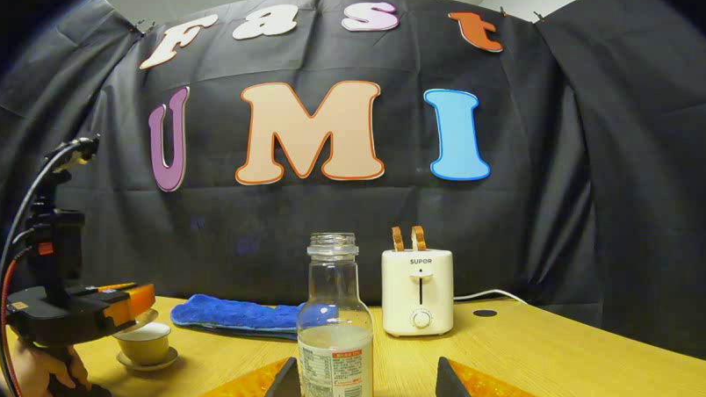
**Question:** Along the viewing direction, how far away is the spot at 581,311?
A. 0.437 m
B. 0.875 m
C. 0.618 m
**Answer:** C.

**Question:** What's the distance to the spot at 338,162 from the camera position?
A. 0.752 m
B. 0.411 m
C. 0.225 m
**Answer:** A.

**Question:** Any idea how far the spot at 313,174 is from the spot at 386,104?
A. 0.194 m
B. 0.318 m
C. 0.520 m
**Answer:** B.

**Question:** The spot at 338,162 is how far from the spot at 221,138?
A. 1.470 m
B. 0.731 m
C. 2.958 m
D. 0.363 m
**Answer:** D.

